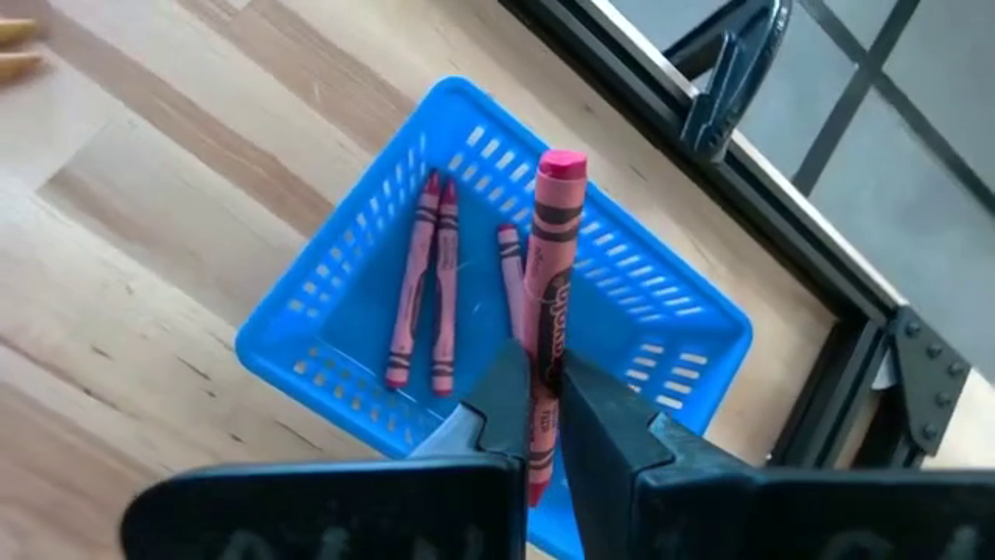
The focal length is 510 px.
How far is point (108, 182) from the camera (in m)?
0.18
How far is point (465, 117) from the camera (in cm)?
17.8
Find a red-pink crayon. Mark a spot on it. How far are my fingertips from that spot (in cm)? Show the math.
Where the fingertips would meet: at (555, 366), depth ≈ 10.9 cm
Red-pink crayon: at (401, 343), depth ≈ 20.5 cm
Forward = object depth - fingertip depth = 20.5 - 10.9 = 9.6 cm
Right of the fingertips ≈ -5.3 cm
Down from the fingertips ≈ 0.7 cm
Straight-line distance = √(forward² + right² + down²) = √(9.6² + (-5.3)² + 0.7²) = 11.0 cm
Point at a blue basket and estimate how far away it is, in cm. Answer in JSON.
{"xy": [655, 325], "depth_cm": 23.3}
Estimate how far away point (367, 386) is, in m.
0.20
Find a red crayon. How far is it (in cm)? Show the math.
Pixel: (446, 231)
Opposite edges: (443, 395), (448, 179)
Span in the image = √((448 - 443)² + (395 - 179)²) = 216 px
Physical span ≈ 9.2 cm
Depth = focal length × physical span / span in the image = 510 × 9.2 / 216 = 21.7 cm
